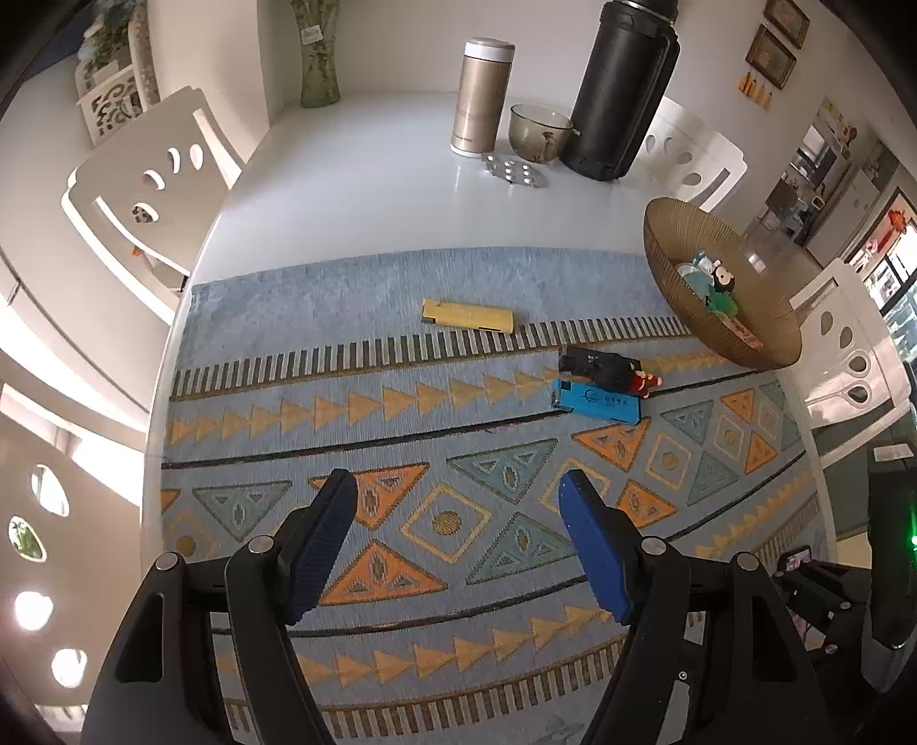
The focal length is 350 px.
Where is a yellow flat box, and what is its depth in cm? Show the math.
Location: (467, 314)
Edges: (422, 310), (514, 322)
Size in the image = √((514 - 422)² + (322 - 310)²) = 93 px
True size ≈ 7.9 cm
Distance from the camera = focal length · true size / size in the image = 350 · 7.9 / 93 = 29.7 cm
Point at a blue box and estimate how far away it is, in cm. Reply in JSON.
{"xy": [596, 400], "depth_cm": 26.7}
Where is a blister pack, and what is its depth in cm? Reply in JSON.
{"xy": [516, 171], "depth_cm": 44.8}
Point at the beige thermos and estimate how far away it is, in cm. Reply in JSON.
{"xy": [482, 98], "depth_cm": 37.4}
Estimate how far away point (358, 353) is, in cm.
27.4
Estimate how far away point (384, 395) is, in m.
0.261
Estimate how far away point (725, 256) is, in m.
0.378
